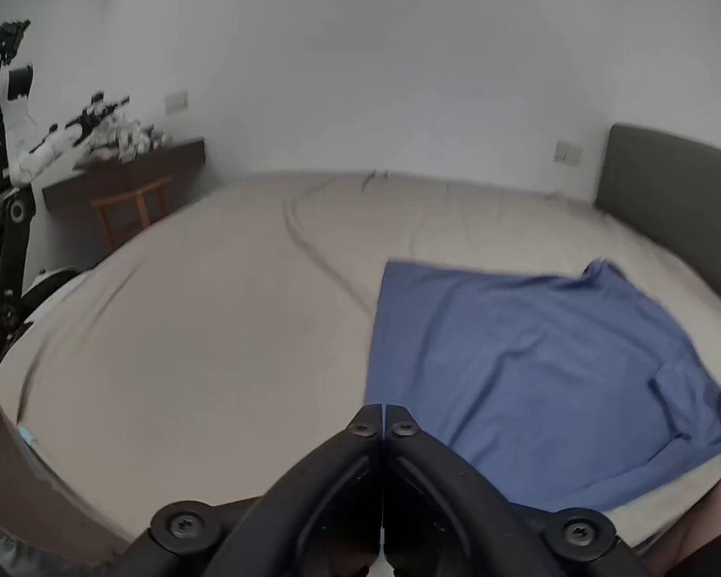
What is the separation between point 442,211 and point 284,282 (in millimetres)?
605

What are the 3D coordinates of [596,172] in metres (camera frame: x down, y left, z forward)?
(-0.660, -1.326, 1.178)

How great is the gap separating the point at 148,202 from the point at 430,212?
4.379ft

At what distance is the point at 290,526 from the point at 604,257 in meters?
0.991

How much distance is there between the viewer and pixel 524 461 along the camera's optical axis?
0.245 meters

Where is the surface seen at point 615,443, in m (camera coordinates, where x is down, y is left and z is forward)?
(0.202, -0.314, 0.232)

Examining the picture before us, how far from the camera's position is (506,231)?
796 millimetres

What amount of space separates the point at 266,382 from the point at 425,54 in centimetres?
143.6

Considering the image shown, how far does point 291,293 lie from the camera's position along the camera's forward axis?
0.518 metres

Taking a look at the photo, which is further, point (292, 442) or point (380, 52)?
point (380, 52)

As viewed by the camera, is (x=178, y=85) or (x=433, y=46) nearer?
(x=433, y=46)

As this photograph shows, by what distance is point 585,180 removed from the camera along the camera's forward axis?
4.005ft

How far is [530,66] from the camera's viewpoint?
0.958 metres

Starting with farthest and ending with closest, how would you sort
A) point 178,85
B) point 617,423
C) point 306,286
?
point 178,85 > point 306,286 > point 617,423

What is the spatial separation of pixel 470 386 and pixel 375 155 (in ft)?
4.157

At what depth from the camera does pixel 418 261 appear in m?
0.618

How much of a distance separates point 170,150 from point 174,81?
520 millimetres

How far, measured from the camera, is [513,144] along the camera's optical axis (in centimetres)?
120.2

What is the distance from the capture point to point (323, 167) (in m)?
1.388

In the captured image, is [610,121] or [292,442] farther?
[610,121]

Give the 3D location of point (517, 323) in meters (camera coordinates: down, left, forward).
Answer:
(0.061, -0.268, 0.444)

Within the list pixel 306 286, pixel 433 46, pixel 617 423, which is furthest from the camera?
pixel 433 46

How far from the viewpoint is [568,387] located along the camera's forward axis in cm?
31.9
